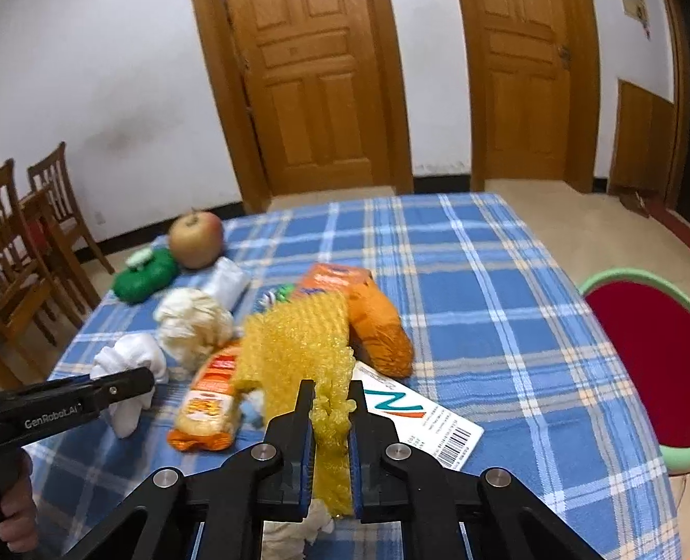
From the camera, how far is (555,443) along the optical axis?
14.2cm

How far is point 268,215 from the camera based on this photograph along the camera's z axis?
1.488 ft

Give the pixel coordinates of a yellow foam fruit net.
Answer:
(300, 351)

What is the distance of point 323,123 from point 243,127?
473 millimetres

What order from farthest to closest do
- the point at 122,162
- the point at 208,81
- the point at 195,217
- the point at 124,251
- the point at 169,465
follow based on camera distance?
the point at 124,251, the point at 122,162, the point at 208,81, the point at 195,217, the point at 169,465

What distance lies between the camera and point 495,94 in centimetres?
158.9

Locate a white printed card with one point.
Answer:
[419,419]

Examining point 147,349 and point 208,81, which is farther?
point 208,81

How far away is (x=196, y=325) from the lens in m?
0.204

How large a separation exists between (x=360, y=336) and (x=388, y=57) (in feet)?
5.429

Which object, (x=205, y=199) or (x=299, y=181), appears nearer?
(x=205, y=199)

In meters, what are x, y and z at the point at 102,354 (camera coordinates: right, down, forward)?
(-0.172, 0.049, 0.175)

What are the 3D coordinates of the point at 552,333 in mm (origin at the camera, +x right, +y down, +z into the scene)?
(162, 38, 211)

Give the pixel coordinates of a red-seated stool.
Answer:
(663, 367)

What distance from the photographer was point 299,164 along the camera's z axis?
1949mm

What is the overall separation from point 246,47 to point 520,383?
81.88 inches

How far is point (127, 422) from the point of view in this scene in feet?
0.560

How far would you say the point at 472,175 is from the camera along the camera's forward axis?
172.7cm

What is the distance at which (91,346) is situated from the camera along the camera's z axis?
269 millimetres

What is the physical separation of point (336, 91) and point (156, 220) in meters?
1.397
